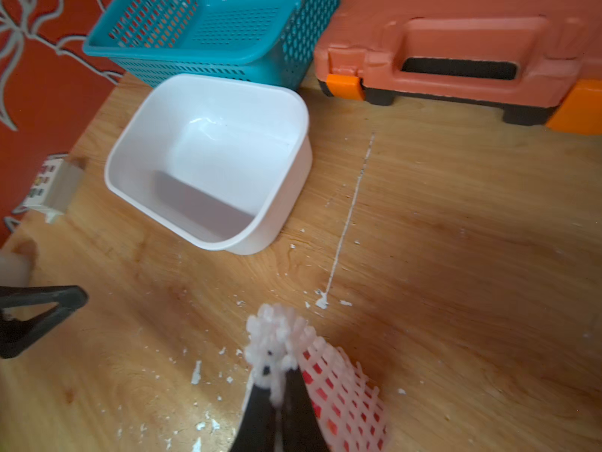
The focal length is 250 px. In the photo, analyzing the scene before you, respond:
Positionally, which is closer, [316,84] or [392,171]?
[392,171]

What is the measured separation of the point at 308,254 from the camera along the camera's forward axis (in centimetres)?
25.2

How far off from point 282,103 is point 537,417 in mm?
294

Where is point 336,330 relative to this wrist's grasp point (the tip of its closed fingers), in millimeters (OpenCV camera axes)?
(37, 34, 126)

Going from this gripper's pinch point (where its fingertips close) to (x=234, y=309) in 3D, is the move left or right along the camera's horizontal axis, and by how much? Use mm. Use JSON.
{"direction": "left", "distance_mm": 60}

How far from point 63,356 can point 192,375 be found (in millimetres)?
200

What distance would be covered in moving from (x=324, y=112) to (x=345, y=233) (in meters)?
0.15

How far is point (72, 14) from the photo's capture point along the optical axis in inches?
17.02

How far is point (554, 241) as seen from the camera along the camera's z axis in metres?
0.20

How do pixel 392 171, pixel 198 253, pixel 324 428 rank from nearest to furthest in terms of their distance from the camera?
pixel 324 428, pixel 392 171, pixel 198 253

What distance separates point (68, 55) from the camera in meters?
0.45

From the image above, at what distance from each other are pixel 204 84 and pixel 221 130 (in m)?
0.06

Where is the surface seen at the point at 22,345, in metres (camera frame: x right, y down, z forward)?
(-0.207, 0.083, 0.171)

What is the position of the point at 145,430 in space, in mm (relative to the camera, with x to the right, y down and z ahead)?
(-152, 185, 238)

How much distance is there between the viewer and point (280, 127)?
0.29 metres

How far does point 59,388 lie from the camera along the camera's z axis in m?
0.28

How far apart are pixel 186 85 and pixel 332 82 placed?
0.18 m

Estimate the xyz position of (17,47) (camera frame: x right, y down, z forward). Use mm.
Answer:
(-490, -287, 388)

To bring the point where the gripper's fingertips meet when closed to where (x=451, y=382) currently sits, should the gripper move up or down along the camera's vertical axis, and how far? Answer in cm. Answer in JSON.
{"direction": "down", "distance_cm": 5.4}

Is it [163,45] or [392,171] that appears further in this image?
[163,45]

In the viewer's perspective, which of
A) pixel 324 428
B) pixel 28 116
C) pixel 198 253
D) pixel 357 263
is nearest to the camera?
pixel 324 428

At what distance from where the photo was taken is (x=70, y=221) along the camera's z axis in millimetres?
383

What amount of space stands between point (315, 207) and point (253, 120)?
137 mm

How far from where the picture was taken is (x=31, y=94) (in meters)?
0.42

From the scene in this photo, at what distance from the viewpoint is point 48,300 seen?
6.37 inches

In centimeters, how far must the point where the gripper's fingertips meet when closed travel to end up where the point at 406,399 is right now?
14.6

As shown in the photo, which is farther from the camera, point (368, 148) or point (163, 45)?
point (163, 45)
